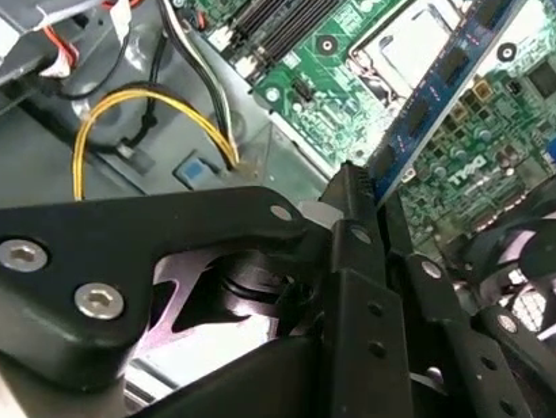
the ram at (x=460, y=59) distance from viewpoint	5.8 inches
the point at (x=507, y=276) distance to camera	11.1 inches
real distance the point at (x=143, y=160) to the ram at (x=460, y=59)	10.1 inches
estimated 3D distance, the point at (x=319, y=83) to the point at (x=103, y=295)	10.5 inches
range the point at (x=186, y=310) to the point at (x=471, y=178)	11.2 inches
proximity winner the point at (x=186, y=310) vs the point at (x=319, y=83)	The point at (x=186, y=310)
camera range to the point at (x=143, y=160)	14.3 inches
